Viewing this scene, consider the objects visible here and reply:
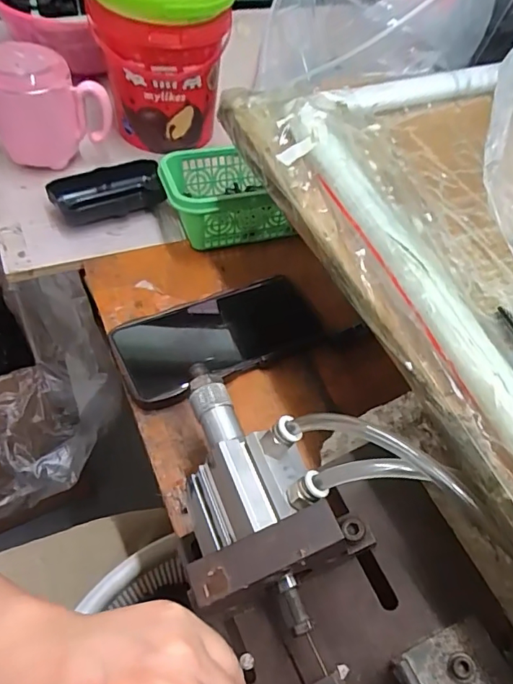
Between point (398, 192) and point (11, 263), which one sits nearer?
point (398, 192)

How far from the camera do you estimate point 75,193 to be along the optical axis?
1.636ft

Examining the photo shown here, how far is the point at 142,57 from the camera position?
49.5cm

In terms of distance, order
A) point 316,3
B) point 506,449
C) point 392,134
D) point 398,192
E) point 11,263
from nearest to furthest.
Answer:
point 506,449
point 398,192
point 392,134
point 11,263
point 316,3

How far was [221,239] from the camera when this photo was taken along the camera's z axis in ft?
1.558

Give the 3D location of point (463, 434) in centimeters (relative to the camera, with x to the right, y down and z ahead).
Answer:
(9.3, 4.2, 21.5)

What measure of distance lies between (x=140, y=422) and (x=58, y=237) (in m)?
0.215

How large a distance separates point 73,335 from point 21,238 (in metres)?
0.300

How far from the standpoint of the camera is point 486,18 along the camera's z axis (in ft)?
1.602

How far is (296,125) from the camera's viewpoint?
35.3 cm

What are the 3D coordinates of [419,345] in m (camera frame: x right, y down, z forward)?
(0.081, 0.003, 0.242)

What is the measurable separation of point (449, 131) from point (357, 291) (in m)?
0.188

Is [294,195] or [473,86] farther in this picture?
[473,86]

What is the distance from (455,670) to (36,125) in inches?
21.44

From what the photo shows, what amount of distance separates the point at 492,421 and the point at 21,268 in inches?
15.94

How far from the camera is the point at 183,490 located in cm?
32.7

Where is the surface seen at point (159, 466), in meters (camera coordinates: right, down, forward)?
(-0.068, 0.089, 0.341)

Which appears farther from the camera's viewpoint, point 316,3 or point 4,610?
point 316,3

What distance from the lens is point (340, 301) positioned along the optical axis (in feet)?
1.540

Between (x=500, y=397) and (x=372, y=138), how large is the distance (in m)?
0.220

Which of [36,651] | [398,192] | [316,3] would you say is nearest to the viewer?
[36,651]

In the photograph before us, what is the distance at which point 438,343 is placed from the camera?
0.236 meters

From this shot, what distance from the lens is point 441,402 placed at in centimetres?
22.7
